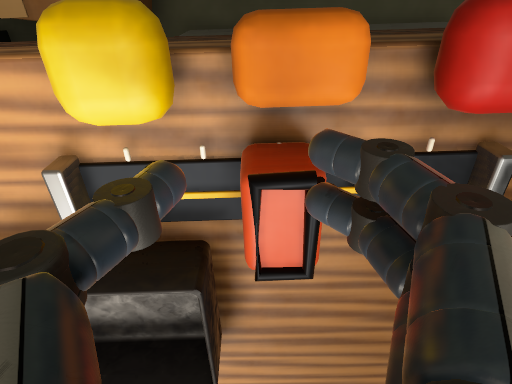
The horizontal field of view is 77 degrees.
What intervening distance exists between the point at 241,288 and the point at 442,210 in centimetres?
27.2

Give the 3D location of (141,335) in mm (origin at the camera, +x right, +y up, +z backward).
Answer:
(-125, -157, -350)

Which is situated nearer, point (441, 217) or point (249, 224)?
point (441, 217)

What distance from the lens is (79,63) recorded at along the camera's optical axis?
165 mm

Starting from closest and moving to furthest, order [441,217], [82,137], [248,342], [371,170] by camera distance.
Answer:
1. [441,217]
2. [371,170]
3. [82,137]
4. [248,342]

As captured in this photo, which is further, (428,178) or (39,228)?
(39,228)

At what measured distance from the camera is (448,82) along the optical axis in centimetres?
18.8

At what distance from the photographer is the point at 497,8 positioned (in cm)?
16.1

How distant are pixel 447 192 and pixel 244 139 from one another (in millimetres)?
175

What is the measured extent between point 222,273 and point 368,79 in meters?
0.211

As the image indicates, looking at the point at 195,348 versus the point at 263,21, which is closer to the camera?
the point at 263,21

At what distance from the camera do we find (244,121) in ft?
0.756

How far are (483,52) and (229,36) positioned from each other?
468 mm

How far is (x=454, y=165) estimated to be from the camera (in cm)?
24.5

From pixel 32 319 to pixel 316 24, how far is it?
6.57 inches

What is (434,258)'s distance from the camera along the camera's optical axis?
61 millimetres

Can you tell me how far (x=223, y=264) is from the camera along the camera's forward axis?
303 millimetres

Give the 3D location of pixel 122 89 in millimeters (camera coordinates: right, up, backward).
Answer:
(-72, 55, -173)

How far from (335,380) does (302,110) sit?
35.9 cm

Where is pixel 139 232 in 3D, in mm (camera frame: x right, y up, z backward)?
(-38, -13, -103)

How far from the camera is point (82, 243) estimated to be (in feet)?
0.279

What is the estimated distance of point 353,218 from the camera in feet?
0.374

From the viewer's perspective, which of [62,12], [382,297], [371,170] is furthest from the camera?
[382,297]
